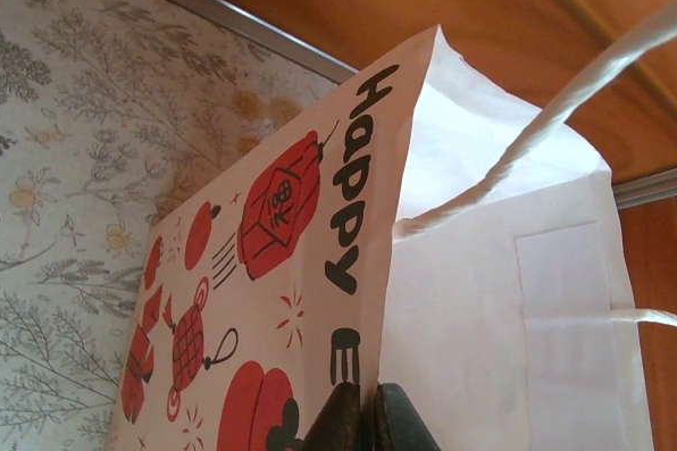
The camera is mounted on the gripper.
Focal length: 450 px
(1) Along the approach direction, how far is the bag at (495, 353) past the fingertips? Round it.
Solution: Around 11 centimeters
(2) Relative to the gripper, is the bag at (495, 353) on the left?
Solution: No
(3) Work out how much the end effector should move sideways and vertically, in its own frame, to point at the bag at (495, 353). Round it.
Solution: 7 centimeters to the right and 8 centimeters down
